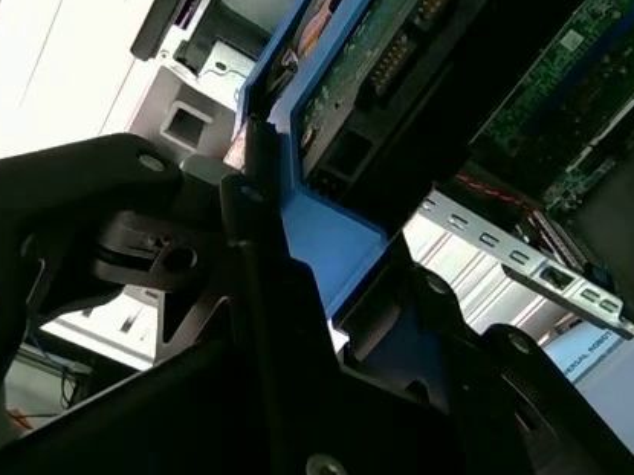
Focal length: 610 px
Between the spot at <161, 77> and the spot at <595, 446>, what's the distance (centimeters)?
Roughly 40.7 cm
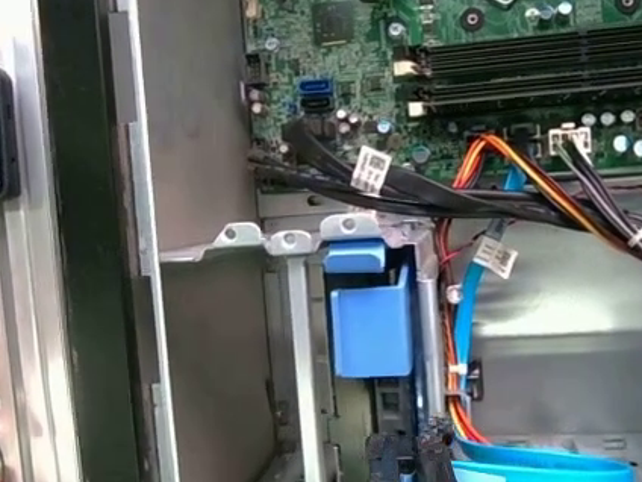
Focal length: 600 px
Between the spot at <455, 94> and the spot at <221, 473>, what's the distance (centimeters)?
Roughly 20.3 cm
